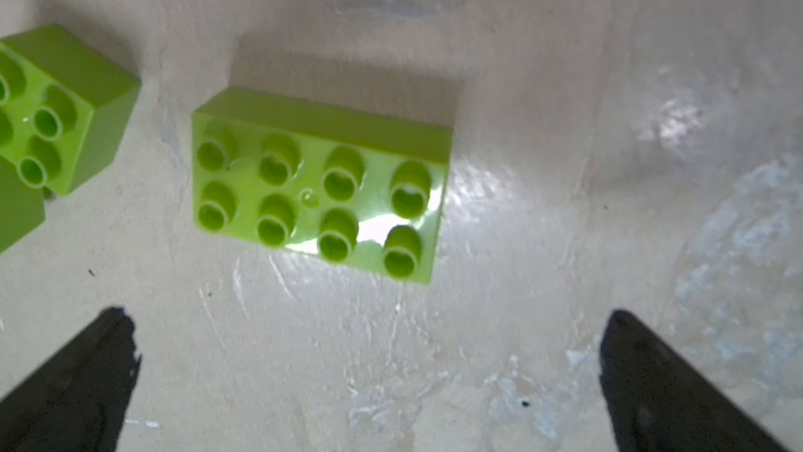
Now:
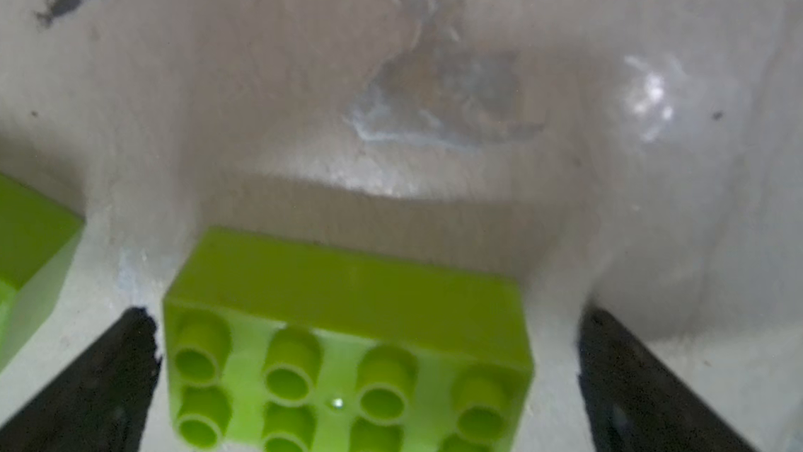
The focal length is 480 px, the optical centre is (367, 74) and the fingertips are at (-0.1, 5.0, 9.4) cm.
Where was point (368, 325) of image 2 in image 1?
[332, 134]
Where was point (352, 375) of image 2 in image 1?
[320, 171]
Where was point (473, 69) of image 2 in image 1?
out of view
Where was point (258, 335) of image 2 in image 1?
[255, 141]
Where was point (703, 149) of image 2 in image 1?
[582, 17]
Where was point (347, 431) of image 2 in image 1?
[318, 224]
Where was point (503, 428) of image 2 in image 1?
[424, 208]
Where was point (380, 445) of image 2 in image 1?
[339, 228]
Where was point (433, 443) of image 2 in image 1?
[381, 240]
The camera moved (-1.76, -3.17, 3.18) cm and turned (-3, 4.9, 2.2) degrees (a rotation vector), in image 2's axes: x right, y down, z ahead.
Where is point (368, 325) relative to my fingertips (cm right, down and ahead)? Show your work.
Match in image 1: (332, 134)
Lens distortion: small
Corrected for the turn = (332, 134) rotated by (3, -4.9, -2.2) degrees = (293, 111)
Parallax in y = 111 − 325 = -214 px
Pixels from centre = 111 − 74 = 37 px
Depth = (focal length × move down − pixels from centre × move ahead) / parallax = (480 × (-3.17) − 37 × 3.18) / (-214) = (-1521.6 − 117.66) / (-214) = -1639.26 / (-214) = 7.7 cm
Right of the camera ≈ 0.0 cm
Down from the camera ≈ 3.8 cm
From the fingertips = (right, down, depth) − fingertips = (0.0, 3.8, 7.7) − (-0.1, 5.0, 9.4) = (0.1, -1.2, -1.7) cm
If I closed now, would that point be between the fingertips? no
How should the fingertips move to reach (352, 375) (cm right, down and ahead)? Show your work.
Match in image 1: (320, 171)
Lens distortion: small
Corrected for the turn = (320, 171) rotated by (3, -4.9, -2.2) degrees = (282, 149)
Parallax in y = 149 − 375 = -226 px
Pixels from centre = 149 − 74 = 75 px
Depth = (focal length × move down − pixels from centre × move ahead) / parallax = (480 × (-3.17) − 75 × 3.18) / (-226) = (-1521.6 − 238.5) / (-226) = -1760.1 / (-226) = 7.8 cm
Right of the camera ≈ -0.2 cm
Down from the camera ≈ 4.6 cm
From the fingertips = (right, down, depth) − fingertips = (-0.2, 4.6, 7.8) − (-0.1, 5.0, 9.4) = (-0.1, -0.4, -1.6) cm
If I closed now, would that point be between the fingertips? maybe
